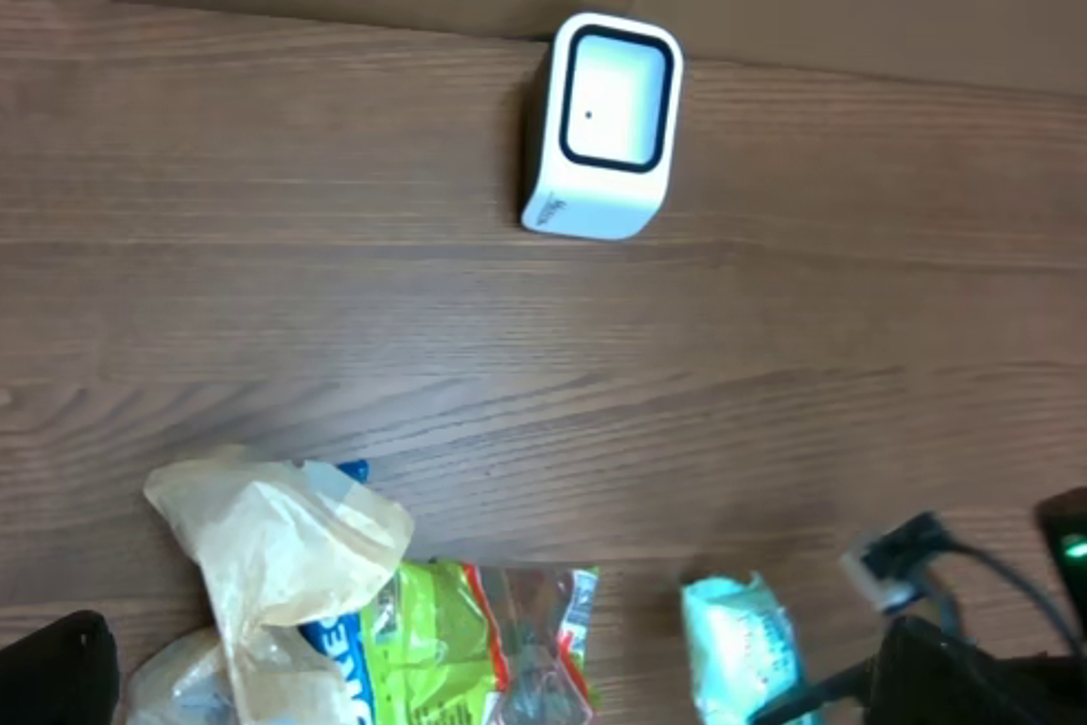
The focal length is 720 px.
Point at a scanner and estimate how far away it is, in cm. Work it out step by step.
Pixel: (604, 127)
Edges: (539, 117), (672, 141)
Size in pixels = √((672 − 539)² + (141 − 117)²) = 135 px
Real size ≈ 9.2 cm
Distance = focal length × real size ÷ size in pixels = 720 × 9.2 ÷ 135 = 49.1 cm
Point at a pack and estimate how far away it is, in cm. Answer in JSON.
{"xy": [743, 677], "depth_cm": 38.9}
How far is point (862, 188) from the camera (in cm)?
60.1
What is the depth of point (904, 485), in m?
0.565
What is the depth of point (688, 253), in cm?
54.8
